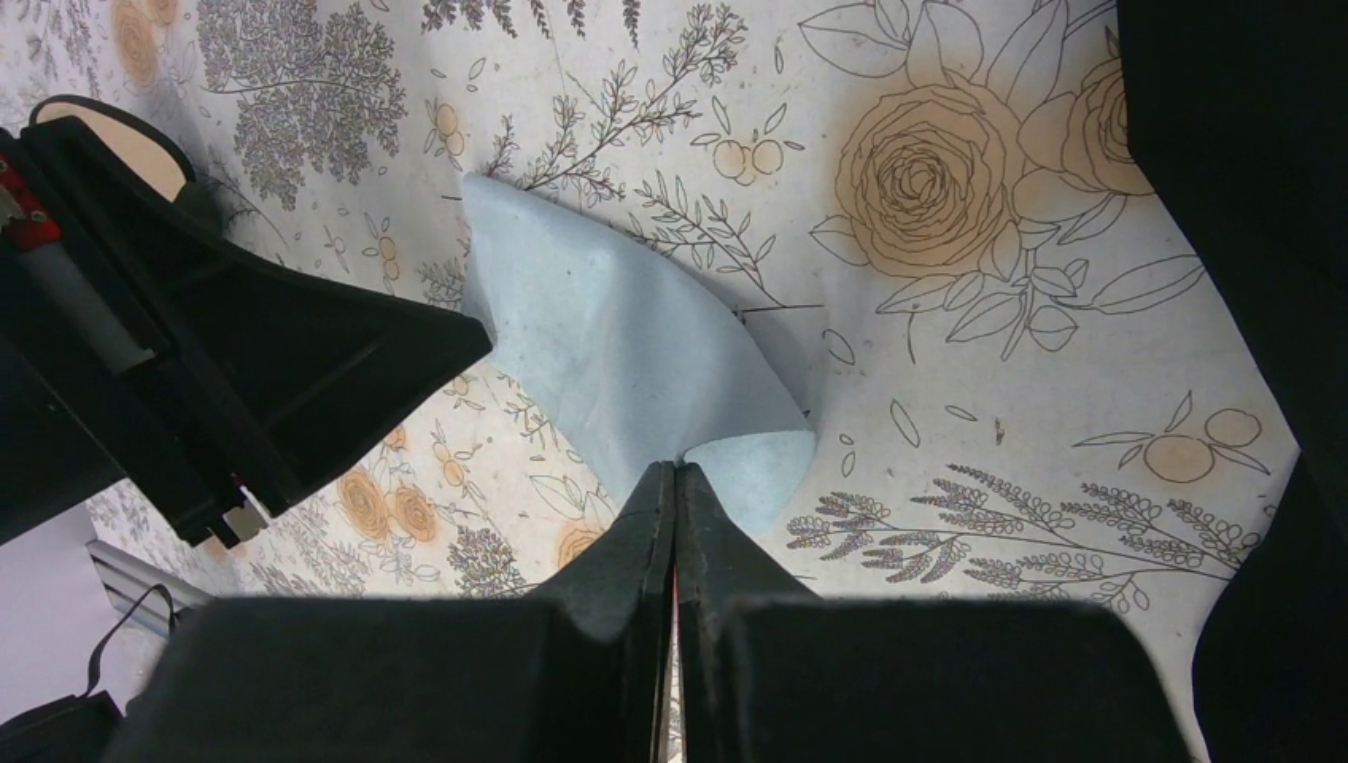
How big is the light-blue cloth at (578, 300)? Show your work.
Physical span ≈ 14.2 cm
Edges: (468, 177), (773, 519)
Span in pixels = √((773 − 468)² + (519 − 177)²) = 458 px
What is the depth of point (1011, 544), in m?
0.163
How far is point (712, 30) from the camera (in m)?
0.165
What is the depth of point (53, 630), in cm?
62.3
